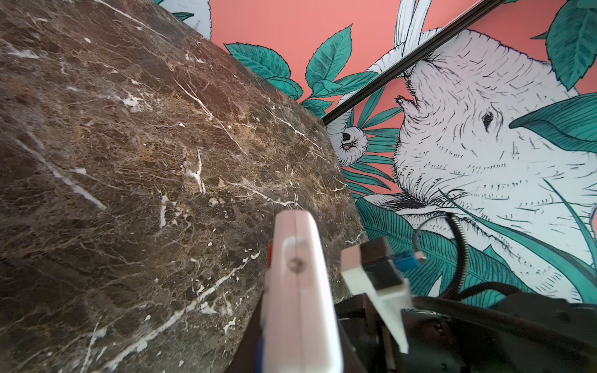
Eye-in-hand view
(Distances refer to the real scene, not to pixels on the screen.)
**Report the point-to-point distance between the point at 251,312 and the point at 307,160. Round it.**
Somewhere around 57 cm.

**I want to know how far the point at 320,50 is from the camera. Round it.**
I'd estimate 66 cm.

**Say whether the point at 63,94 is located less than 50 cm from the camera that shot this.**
Yes.

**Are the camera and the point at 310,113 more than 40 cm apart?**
Yes.

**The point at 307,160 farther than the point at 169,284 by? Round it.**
I'd say 41 cm.

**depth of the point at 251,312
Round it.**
It's roughly 8 cm from the lens.

